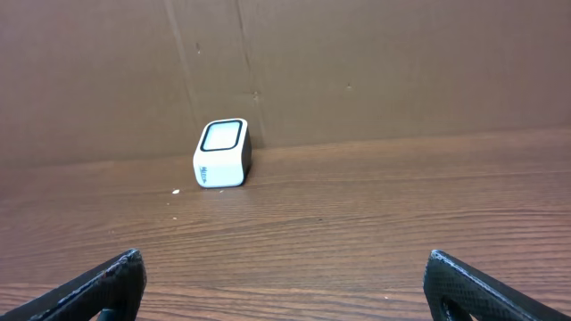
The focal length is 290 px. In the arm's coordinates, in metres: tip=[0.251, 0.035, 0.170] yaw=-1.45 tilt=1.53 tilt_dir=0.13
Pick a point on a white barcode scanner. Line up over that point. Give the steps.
White barcode scanner: at (223, 154)
Where the gripper would land: below the picture
Error right in the picture ≈ -0.127 m
Error up in the picture ≈ 0.381 m
Picture right, in the arm's axes = (cos(yaw), sin(yaw)) = (cos(-1.45), sin(-1.45)) = (0.121, -0.993)
Picture up, in the arm's axes = (-sin(yaw), cos(yaw)) = (0.993, 0.121)
Move = error right × picture right + error up × picture up = -0.127 × (0.121, -0.993) + 0.381 × (0.993, 0.121) = (0.363, 0.172) m
New position = tip + move = (0.251, 0.035) + (0.363, 0.172) = (0.614, 0.207) m
Distance to move = √(0.363² + 0.172²) = 0.402 m
Lined up to begin with (within 0.02 m)? 0.402 ≥ 0.02, so no
